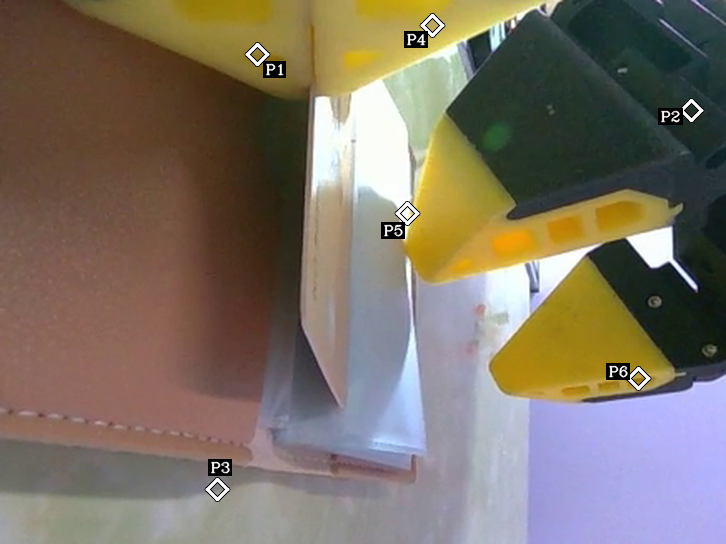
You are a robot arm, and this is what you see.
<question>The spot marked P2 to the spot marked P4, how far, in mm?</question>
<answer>Approx. 95 mm</answer>
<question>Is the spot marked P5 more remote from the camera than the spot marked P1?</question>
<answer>Yes</answer>
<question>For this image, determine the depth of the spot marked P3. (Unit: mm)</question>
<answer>Approx. 102 mm</answer>
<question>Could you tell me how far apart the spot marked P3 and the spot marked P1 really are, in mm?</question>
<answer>Approx. 67 mm</answer>
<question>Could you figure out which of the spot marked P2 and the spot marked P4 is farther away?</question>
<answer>The spot marked P2</answer>
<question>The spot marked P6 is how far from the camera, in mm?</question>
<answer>Approx. 241 mm</answer>
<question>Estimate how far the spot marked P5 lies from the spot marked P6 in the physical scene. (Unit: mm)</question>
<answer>Approx. 118 mm</answer>
